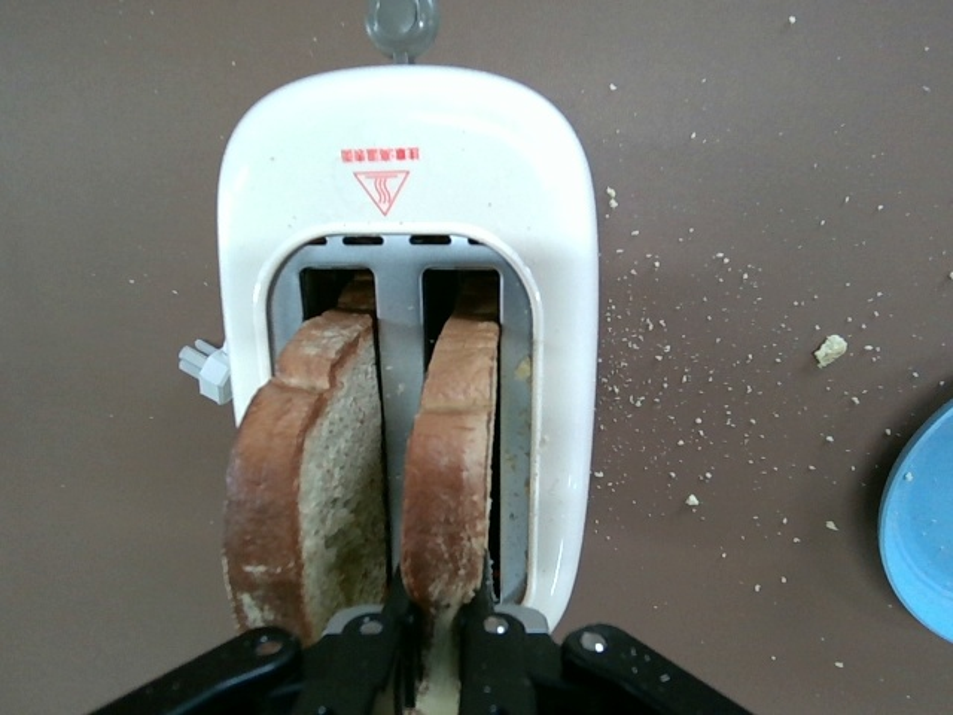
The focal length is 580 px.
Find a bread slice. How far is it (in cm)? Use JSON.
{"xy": [444, 532], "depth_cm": 13.0}
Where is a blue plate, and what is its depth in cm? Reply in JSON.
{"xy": [918, 495], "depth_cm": 34.6}
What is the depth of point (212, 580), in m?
0.43
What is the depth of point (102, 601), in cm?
44.4
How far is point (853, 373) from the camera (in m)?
0.34
